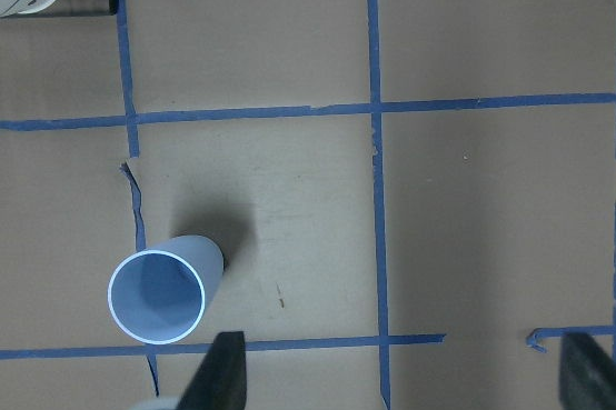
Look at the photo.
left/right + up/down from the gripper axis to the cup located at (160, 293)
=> 204 mm to the left, then 107 mm down
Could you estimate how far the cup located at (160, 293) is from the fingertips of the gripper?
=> 393 mm
